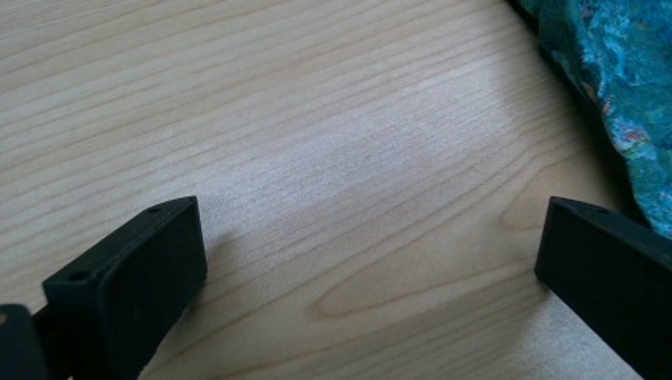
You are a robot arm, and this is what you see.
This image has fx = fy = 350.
1. Which one is less deep in the scene, the spot at <442, 281> or the spot at <538, 91>? Format: JSON
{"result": "spot at <442, 281>"}
2. Which one is less deep in the scene, the spot at <379, 360> or the spot at <447, 108>? Format: JSON
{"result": "spot at <379, 360>"}
3. How far apart, point to point, are the spot at <538, 91> and the spot at <447, 108> (inches)? Format: JSON
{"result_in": 1.3}
4. What's the z-distance of the spot at <530, 220> from the camera (inches)? Format: JSON
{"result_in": 4.0}
5. Can you tell if the spot at <436, 193> is more than 2 inches away from the camera? Format: JSON
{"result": true}
6. How far back from the lens is the spot at <373, 121> (inches)? Format: JSON
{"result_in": 4.4}
